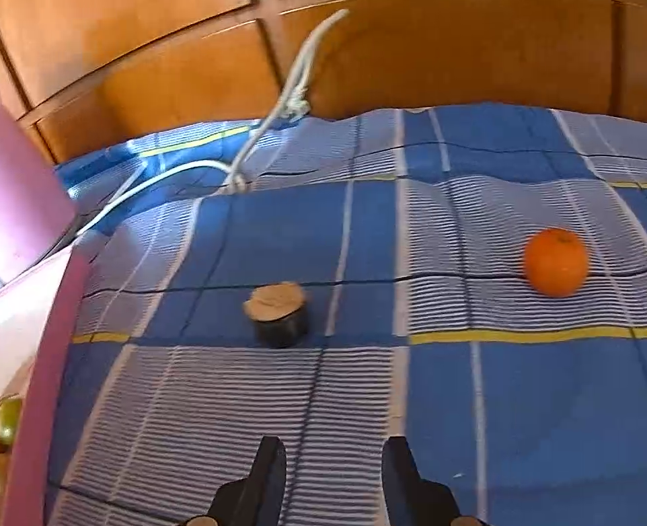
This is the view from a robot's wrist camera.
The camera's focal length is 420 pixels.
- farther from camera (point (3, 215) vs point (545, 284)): Point (3, 215)
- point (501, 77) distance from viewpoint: 40 centimeters
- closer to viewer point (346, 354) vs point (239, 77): Point (346, 354)
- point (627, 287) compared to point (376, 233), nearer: Point (627, 287)
